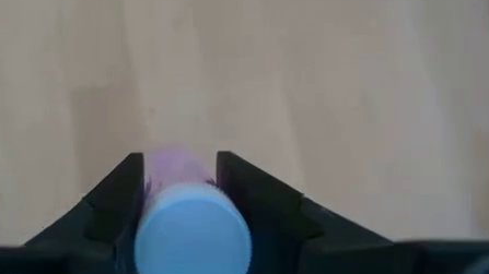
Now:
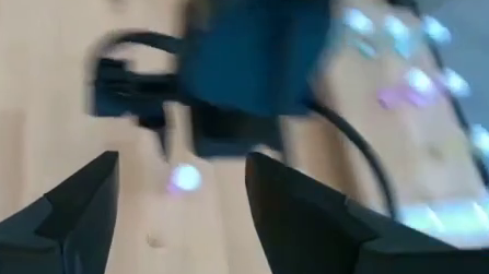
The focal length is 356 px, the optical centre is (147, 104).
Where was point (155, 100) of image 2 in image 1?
moved
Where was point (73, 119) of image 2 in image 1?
[12, 60]
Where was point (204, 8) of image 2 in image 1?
moved
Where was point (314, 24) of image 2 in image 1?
moved
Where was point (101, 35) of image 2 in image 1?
out of view
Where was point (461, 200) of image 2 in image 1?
out of view
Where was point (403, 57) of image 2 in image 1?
out of view
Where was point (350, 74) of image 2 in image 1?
out of view
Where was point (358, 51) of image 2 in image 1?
out of view
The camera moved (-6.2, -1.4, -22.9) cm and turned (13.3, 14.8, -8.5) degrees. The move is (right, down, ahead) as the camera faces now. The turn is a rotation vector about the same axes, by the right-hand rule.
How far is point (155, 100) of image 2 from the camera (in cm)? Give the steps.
Match in image 1: it moved, so can't triangulate
Estimated depth ≈ 26.8 cm
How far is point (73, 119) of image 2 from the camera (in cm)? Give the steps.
Match in image 1: (12, 60)
Lens distortion: small
Corrected for the turn = (12, 60) rotated by (-13.3, -14.8, 8.5) degrees = (-102, 113)
Disparity in x = -102 - 73 = -175 px
Pixels from centre = -102 - 147 = -249 px
Depth = (focal length · move right - pixels from centre · move ahead) / disparity = (356 · (-6.2) - (-249) · (-22.9)) / (-175) = (-2207.2 - 5702.1) / (-175) = -7909.3 / (-175) = 45.2 cm
